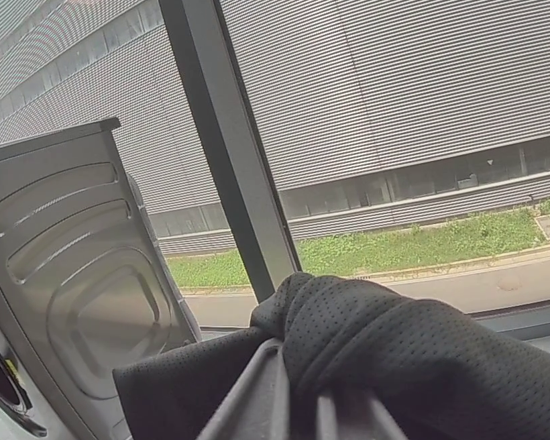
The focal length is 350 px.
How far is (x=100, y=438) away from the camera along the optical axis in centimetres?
58.2

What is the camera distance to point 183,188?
1069mm

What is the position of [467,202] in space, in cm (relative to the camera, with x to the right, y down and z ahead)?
(48.1, -3.2, 80.1)

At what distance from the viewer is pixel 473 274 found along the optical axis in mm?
876

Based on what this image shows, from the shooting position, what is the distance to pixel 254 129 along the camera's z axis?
0.911 m

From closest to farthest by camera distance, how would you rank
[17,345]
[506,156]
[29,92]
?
[17,345] → [506,156] → [29,92]

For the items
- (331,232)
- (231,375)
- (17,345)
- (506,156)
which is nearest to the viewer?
(231,375)

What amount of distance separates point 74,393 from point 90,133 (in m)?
0.502

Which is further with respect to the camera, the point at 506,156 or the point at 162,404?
the point at 506,156

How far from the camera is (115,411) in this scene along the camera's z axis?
0.629 meters

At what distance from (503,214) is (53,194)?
100.0 centimetres

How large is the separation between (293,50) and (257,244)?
489 mm

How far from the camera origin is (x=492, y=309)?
89.8cm

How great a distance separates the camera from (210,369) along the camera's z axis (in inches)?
4.24

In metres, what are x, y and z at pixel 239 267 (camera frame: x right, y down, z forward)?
(-0.112, 0.153, 1.115)

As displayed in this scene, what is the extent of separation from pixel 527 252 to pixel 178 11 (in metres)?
1.062

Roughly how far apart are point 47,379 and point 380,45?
3.083 feet

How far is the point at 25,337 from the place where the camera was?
0.497 m

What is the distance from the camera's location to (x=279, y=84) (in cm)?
84.0

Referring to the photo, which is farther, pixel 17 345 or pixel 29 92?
pixel 29 92

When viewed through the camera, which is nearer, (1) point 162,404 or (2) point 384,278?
(1) point 162,404

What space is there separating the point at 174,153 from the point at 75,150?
16.21 inches

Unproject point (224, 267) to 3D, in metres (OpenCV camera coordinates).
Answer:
(-0.165, 0.156, 1.147)
